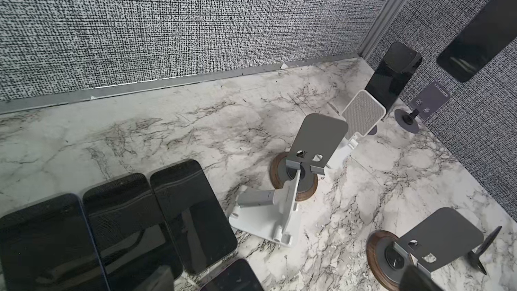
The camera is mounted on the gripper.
Prompt: left or right of the jaws: the black phone @ column 127, row 223
a) right b) left
Response: b

Prompt: Looking at the image, how far left or right of the fingertips is the white stand @ column 266, row 214?
a) 2.7 centimetres to the left b) 2.7 centimetres to the right
Response: a

Prompt: Along the gripper's forward direction, how far do the fingertips have left to the black phone @ column 127, row 223?
a) 11.0 centimetres b) 5.2 centimetres c) 16.1 centimetres d) 7.5 centimetres
Response: c

